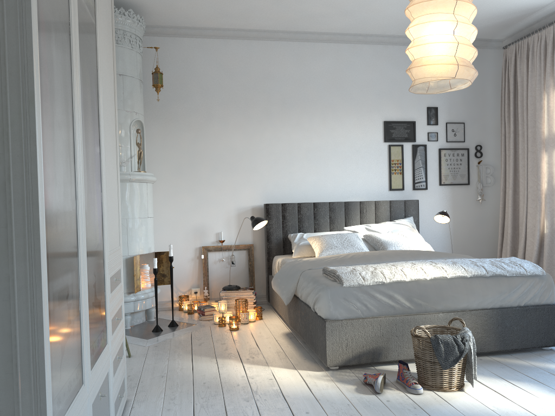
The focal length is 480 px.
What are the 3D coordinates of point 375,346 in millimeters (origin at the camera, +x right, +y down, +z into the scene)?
(601, 797, 2953)

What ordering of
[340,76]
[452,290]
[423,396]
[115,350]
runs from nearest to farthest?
[115,350] < [423,396] < [452,290] < [340,76]

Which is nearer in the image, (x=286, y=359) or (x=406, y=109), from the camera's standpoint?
(x=286, y=359)

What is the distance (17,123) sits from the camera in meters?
1.14

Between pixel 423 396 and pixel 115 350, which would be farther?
pixel 423 396

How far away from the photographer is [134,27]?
4.20 meters

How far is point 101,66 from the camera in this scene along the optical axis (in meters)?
2.10

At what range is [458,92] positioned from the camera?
5422 millimetres

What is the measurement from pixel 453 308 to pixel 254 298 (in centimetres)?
200

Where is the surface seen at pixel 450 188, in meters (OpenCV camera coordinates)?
(1.95, -0.32, 5.42)

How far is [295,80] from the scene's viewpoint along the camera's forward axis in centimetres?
507

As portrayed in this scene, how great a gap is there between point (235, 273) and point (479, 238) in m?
2.81

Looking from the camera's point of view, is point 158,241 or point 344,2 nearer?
point 344,2

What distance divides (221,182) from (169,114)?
851 mm

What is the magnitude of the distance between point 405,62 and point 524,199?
6.33 ft

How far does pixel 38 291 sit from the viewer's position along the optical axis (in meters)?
1.15

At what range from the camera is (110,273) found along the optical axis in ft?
7.09

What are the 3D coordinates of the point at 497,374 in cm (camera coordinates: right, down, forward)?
(128, 92, 281)

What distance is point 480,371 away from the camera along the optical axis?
2.85 meters

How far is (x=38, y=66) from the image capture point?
1.18m

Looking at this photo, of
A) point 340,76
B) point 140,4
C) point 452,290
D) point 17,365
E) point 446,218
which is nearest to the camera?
point 17,365

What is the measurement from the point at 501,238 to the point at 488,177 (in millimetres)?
749

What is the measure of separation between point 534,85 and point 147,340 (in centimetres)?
433
